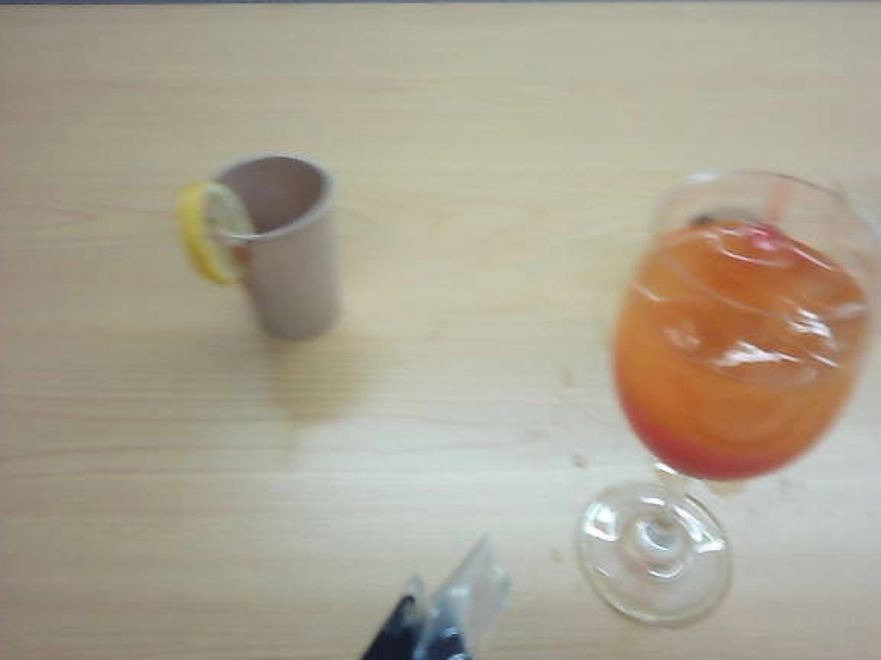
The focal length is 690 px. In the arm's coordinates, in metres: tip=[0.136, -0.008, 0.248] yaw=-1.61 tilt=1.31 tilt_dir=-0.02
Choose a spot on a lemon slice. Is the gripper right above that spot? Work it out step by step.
Lemon slice: at (209, 232)
Spot straight below the gripper: below the picture
Gap right in the picture ~ -0.140 m
Gap up in the picture ~ 0.248 m
Picture right, in the arm's axes = (cos(yaw), sin(yaw)) = (cos(-1.61), sin(-1.61)) = (-0.039, -0.999)
Picture up, in the arm's axes = (-sin(yaw), cos(yaw)) = (0.999, -0.039)
Move = gap right * picture right + gap up * picture up = -0.140 * (-0.039, -0.999) + 0.248 * (0.999, -0.039) = (0.253, 0.130) m
Goal = tip + move = (0.136, -0.008) + (0.253, 0.130) = (0.389, 0.122) m
Length of the move = sqrt(0.253**2 + 0.130**2) = 0.284 m
Lined up (within 0.02 m)? 0.284 >= 0.02, so no
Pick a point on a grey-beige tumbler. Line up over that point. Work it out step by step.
Grey-beige tumbler: at (283, 246)
Spot straight below the gripper: below the picture
Gap right in the picture ~ -0.111 m
Gap up in the picture ~ 0.263 m
Picture right, in the arm's axes = (cos(yaw), sin(yaw)) = (cos(-1.61), sin(-1.61)) = (-0.039, -0.999)
Picture up, in the arm's axes = (-sin(yaw), cos(yaw)) = (0.999, -0.039)
Move = gap right * picture right + gap up * picture up = -0.111 * (-0.039, -0.999) + 0.263 * (0.999, -0.039) = (0.267, 0.101) m
Goal = tip + move = (0.136, -0.008) + (0.267, 0.101) = (0.403, 0.093) m
Length of the move = sqrt(0.267**2 + 0.101**2) = 0.285 m
Already lined up (within 0.02 m)? 0.285 >= 0.02, so no
